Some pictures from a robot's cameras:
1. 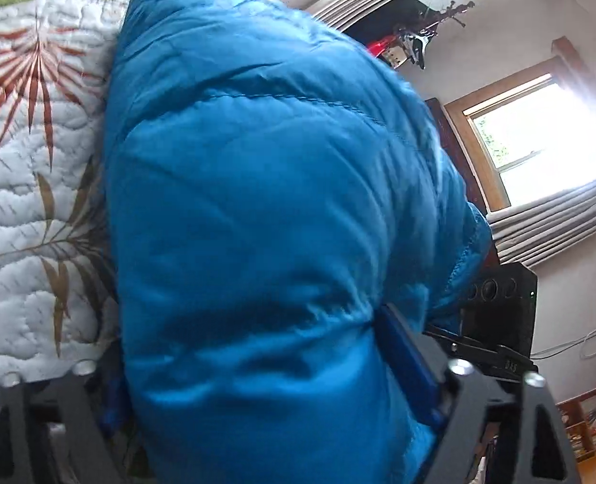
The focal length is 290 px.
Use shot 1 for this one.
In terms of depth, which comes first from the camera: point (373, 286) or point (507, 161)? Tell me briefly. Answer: Pretty sure it's point (373, 286).
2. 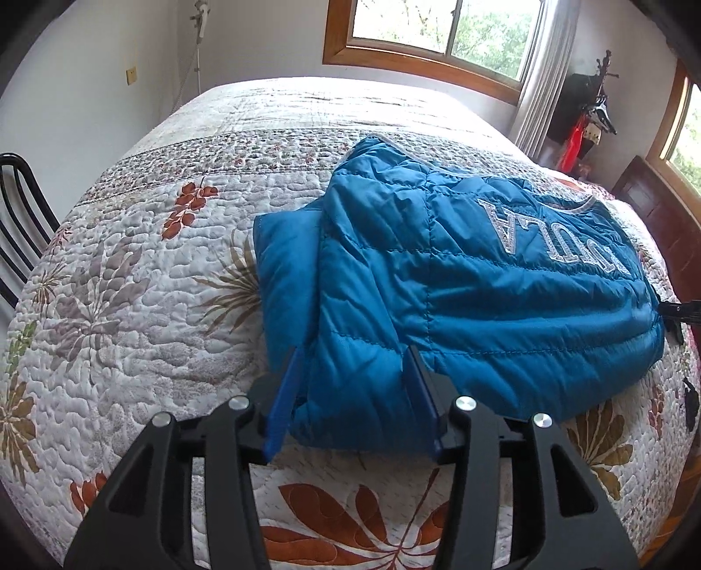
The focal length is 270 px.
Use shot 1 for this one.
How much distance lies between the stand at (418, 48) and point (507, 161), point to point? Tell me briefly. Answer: About 123 centimetres.
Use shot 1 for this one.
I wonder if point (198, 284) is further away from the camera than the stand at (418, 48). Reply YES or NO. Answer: NO
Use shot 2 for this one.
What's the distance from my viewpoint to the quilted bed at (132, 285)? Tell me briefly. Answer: Somewhere near 18 centimetres.
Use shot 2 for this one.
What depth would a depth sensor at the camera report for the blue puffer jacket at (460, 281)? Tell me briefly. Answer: Looks like 14 centimetres.
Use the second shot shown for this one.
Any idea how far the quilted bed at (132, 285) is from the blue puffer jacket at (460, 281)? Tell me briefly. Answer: I'd say 26 centimetres.
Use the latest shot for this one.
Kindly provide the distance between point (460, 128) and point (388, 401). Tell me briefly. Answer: They're about 64 centimetres apart.
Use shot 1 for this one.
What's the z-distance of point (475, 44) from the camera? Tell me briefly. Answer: I'd estimate 175 centimetres.
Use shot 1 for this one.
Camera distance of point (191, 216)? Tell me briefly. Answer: It's roughly 8 centimetres from the lens.
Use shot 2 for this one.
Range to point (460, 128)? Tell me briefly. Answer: Around 52 centimetres.
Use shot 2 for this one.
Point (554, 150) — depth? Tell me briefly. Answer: The depth is 156 centimetres.
